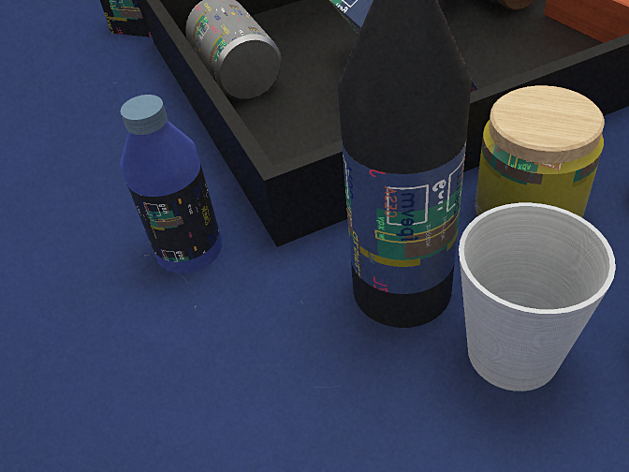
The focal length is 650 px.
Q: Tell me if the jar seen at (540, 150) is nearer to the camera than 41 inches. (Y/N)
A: Y
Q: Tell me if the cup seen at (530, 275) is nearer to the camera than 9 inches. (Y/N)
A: N
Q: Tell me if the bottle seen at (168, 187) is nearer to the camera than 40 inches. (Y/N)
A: Y
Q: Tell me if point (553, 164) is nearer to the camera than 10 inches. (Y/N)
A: N
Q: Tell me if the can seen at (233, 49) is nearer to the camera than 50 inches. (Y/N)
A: Y
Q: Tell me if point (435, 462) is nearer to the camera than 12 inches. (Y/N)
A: N
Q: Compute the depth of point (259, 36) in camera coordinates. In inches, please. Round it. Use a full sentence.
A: In camera coordinates, point (259, 36) has a depth of 26 inches.
